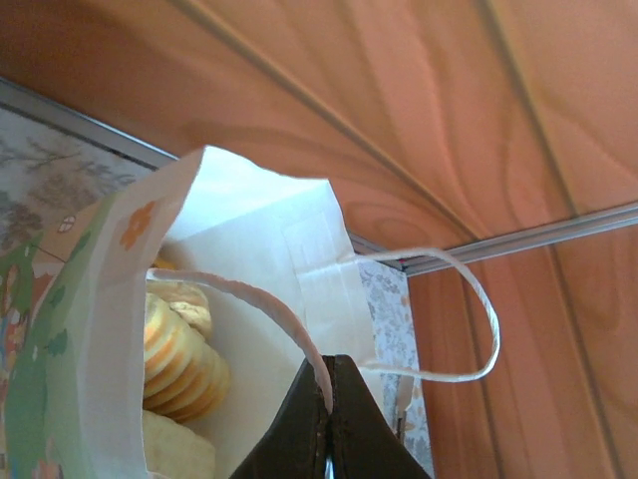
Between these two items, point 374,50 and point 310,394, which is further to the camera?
point 374,50

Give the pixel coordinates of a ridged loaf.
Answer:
(179, 349)

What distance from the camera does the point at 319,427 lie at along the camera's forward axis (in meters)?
0.063

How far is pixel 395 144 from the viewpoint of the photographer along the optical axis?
552 mm

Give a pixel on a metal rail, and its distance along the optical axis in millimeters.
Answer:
(538,239), 853 millimeters

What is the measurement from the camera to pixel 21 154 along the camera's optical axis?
36.2cm

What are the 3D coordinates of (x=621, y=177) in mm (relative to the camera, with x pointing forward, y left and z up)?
(667, -523, 106)

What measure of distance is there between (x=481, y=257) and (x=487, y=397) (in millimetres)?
312

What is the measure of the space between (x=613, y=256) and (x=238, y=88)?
0.788 meters

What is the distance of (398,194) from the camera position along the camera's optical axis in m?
0.695

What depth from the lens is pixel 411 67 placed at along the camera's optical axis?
0.417 meters

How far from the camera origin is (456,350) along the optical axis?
2.982ft

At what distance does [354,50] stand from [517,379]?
75.2cm

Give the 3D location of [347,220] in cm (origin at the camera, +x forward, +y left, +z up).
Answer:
(77.7, -5.5, 3.7)

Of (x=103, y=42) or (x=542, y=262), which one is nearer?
(x=103, y=42)

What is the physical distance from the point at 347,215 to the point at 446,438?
0.555m

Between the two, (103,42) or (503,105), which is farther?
(503,105)

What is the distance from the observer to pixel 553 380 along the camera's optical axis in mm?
777

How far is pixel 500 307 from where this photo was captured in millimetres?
874
